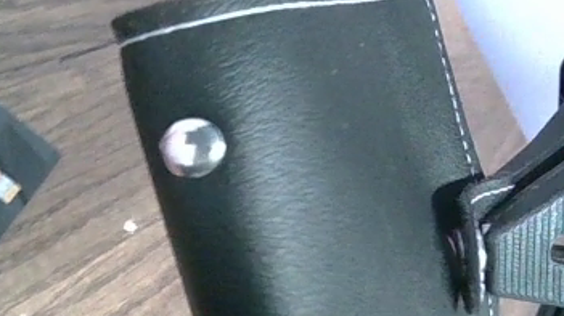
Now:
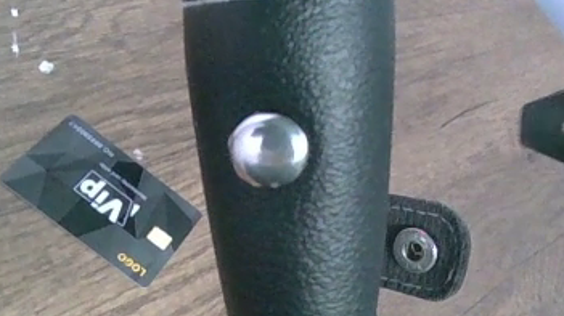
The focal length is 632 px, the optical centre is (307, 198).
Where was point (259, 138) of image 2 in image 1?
moved
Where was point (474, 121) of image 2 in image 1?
hidden
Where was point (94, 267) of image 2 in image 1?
out of view
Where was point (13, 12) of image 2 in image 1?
out of view
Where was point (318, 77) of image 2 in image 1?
moved
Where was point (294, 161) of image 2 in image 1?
moved
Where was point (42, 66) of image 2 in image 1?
out of view
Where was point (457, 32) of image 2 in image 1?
out of view
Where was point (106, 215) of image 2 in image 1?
out of view
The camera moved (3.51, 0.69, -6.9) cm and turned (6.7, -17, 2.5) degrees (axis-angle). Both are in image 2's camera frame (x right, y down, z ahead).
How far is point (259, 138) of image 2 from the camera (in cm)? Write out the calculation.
Match in image 1: it moved, so can't triangulate
Depth by eye ~ 6.0 cm
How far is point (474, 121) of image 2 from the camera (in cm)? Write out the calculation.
Match in image 1: hidden, so can't triangulate
Depth by eye ~ 48.6 cm
